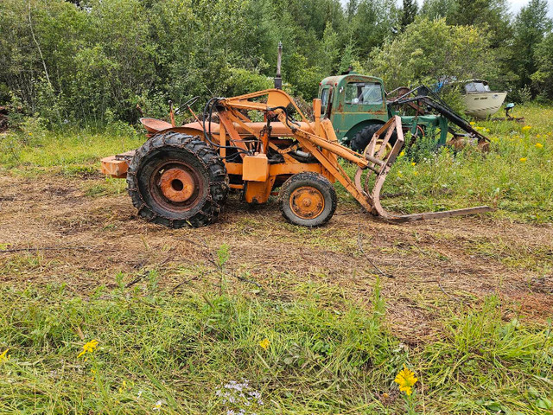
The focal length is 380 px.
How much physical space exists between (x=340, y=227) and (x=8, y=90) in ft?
38.5

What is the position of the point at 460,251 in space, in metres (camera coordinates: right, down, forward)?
(1.90, 0.45, 3.90)

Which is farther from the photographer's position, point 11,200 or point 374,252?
point 11,200

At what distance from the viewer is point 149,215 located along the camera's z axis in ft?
15.1

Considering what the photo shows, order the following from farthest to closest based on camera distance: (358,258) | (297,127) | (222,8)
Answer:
(222,8) > (297,127) > (358,258)

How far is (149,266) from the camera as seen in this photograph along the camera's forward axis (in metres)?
3.36

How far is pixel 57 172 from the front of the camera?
7.19 meters

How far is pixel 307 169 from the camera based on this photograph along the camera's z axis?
15.8ft

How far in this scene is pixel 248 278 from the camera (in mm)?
3168

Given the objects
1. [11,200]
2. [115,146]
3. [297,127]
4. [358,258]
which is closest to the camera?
[358,258]

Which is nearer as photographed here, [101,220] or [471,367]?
[471,367]

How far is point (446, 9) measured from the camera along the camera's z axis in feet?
120

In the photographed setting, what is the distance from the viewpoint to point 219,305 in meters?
2.70

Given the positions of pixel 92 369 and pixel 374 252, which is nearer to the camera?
pixel 92 369

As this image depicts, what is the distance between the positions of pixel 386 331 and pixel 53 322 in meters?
2.16

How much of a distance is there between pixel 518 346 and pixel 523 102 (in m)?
26.6

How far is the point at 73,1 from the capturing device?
1992cm

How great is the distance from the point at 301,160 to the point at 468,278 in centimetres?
250

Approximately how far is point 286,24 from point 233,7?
1569 centimetres

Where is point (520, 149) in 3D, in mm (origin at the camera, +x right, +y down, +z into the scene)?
(4796, -1146, 7430)

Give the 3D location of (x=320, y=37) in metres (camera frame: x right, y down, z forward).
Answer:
(3.84, -14.94, 33.28)

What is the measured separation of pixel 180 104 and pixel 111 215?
25.1ft

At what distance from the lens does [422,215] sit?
4.72 m
